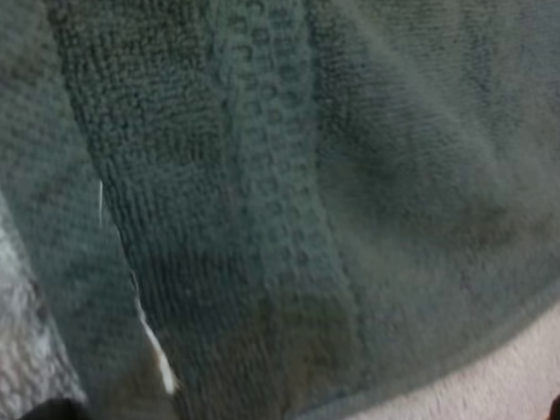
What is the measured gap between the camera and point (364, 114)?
0.122 meters

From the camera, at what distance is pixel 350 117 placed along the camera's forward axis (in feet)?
0.395

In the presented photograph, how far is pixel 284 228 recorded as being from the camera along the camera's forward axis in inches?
4.37

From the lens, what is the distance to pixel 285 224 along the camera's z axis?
0.364 ft
